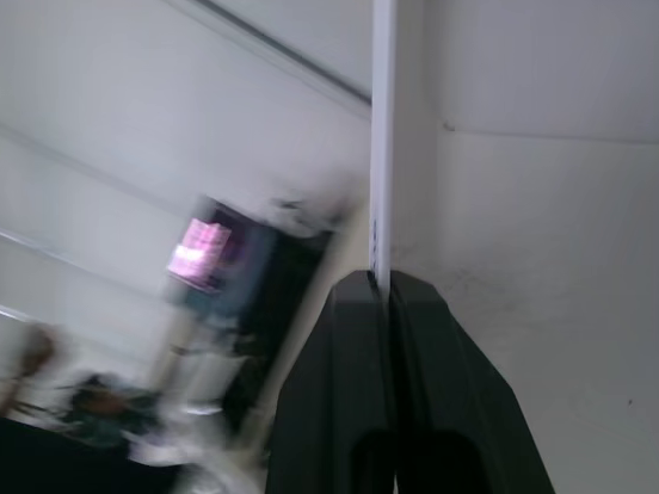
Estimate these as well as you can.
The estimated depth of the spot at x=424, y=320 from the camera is 3 inches.
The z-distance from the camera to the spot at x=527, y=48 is 5 inches.
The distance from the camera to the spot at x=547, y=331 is 4 inches.
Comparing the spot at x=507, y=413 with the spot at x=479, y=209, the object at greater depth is the spot at x=479, y=209.
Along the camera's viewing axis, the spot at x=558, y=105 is 5 inches out.
